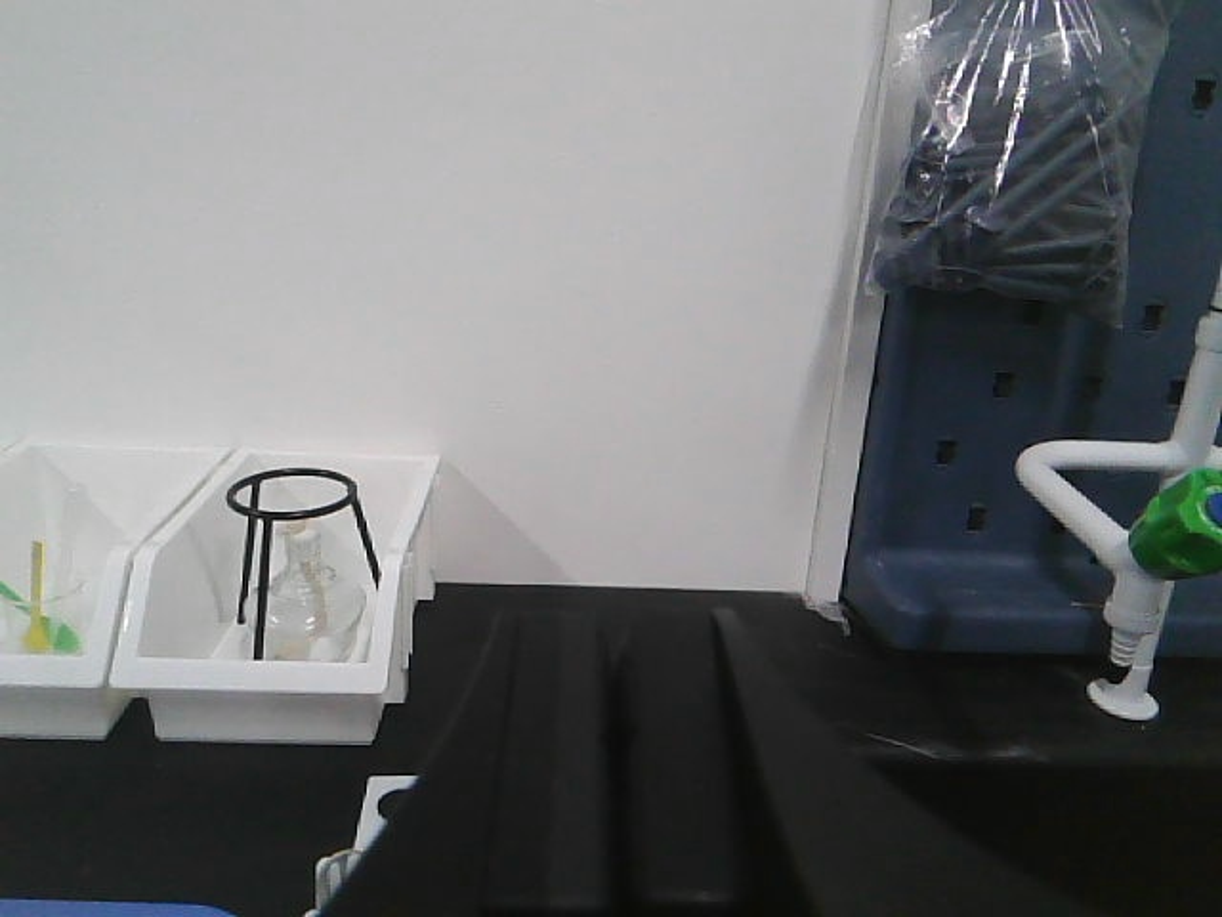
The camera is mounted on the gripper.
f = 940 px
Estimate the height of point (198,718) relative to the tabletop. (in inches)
0.8 inches.
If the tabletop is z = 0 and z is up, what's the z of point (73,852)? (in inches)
0.0 inches.
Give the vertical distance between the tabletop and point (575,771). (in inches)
12.8 inches.
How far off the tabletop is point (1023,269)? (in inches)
11.5 inches.
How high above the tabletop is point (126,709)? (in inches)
0.0 inches.
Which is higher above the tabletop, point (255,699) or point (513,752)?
Point (513,752).
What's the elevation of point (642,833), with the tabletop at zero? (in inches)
12.8 inches.
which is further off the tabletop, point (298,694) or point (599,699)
Point (599,699).
